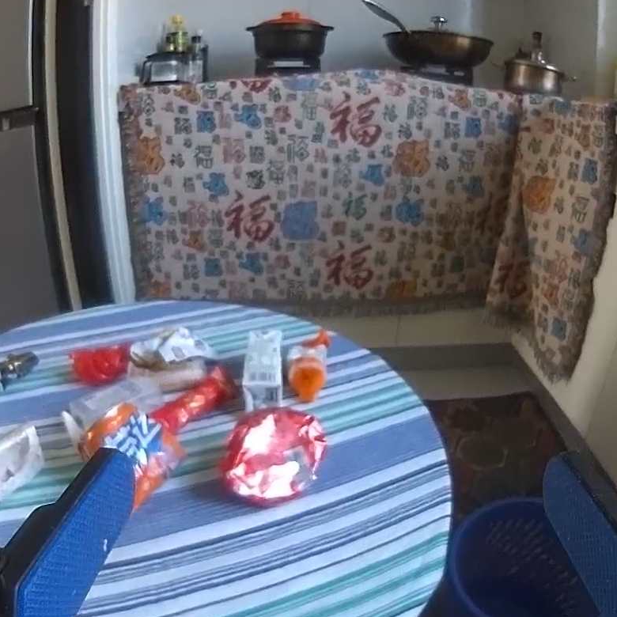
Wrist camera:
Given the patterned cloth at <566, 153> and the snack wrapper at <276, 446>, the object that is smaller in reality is the snack wrapper.
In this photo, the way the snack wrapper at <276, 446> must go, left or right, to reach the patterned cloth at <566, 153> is right.
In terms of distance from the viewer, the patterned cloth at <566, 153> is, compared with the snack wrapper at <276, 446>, farther.
